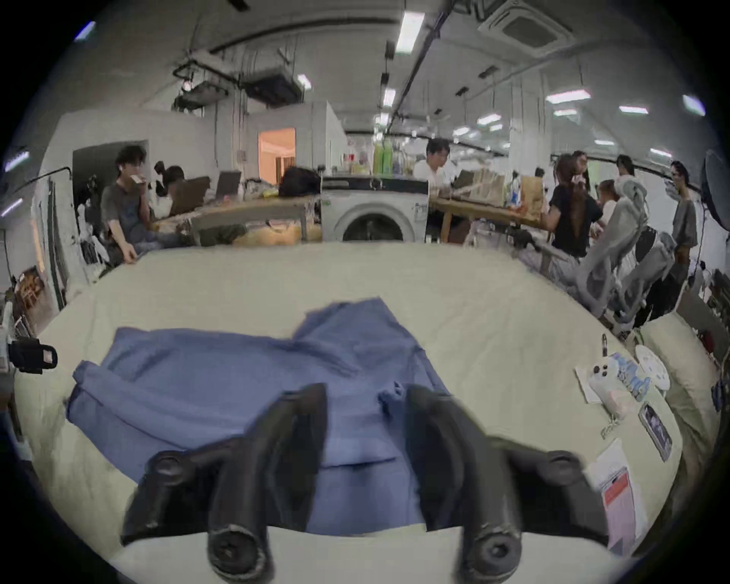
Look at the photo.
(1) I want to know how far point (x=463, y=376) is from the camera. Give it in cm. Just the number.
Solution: 27.4
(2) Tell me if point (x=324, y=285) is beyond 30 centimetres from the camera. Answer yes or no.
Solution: Yes
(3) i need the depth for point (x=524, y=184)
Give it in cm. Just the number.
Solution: 100.5
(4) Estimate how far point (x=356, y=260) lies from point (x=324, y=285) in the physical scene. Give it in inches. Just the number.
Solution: 8.0
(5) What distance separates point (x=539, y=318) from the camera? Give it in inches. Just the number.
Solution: 15.6
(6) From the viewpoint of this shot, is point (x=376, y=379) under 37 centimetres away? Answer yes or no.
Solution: Yes
